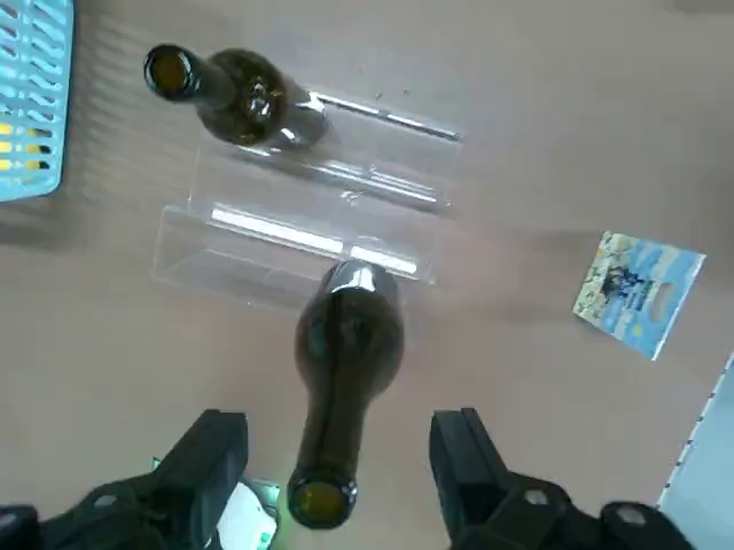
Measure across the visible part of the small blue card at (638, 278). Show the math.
Real size ≈ 12.0 cm
Edges: (611, 336), (656, 242)
Apparent size = sqrt((656 - 611)^2 + (336 - 242)^2) = 104 px
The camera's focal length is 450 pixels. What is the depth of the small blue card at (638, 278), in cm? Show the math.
Distance = focal length * real size / apparent size = 450 * 12.0 / 104 = 51.9 cm
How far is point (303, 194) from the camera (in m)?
0.585
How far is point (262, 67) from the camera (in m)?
0.329
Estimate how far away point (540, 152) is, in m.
0.569
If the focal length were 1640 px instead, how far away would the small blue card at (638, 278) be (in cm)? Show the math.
Distance = focal length * real size / apparent size = 1640 * 12.0 / 104 = 189.2 cm
